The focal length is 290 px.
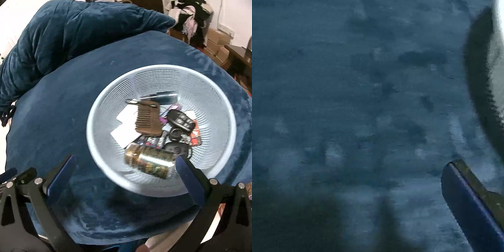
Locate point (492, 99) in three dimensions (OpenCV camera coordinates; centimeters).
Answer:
(11.5, -2.2, 27.4)

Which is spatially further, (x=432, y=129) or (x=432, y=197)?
(x=432, y=129)

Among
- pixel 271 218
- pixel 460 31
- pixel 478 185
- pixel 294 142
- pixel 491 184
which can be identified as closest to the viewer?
pixel 478 185

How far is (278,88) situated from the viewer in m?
0.22

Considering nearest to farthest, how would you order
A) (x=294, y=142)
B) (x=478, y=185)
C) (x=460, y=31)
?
1. (x=478, y=185)
2. (x=294, y=142)
3. (x=460, y=31)

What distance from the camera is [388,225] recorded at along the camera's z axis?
0.677ft

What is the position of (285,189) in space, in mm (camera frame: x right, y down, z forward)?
(-64, 47, 195)

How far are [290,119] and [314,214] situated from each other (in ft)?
0.25

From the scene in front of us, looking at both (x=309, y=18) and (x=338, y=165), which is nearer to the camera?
(x=338, y=165)

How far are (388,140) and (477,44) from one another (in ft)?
0.51

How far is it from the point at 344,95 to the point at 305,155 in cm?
6.0

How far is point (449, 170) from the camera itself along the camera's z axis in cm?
11.7

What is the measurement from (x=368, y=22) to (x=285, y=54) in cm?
8.9

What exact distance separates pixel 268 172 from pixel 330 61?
0.353 feet

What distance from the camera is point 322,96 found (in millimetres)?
229

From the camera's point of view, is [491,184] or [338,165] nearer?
[338,165]

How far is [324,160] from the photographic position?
211 millimetres

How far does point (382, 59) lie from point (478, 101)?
10.2 cm

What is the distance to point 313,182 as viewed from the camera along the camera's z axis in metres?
0.20

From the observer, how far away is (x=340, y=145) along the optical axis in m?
0.22

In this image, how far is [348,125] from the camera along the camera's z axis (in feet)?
0.74

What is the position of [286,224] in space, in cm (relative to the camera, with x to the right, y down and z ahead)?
(-6.1, 7.1, 18.8)

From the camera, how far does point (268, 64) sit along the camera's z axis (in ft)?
0.74
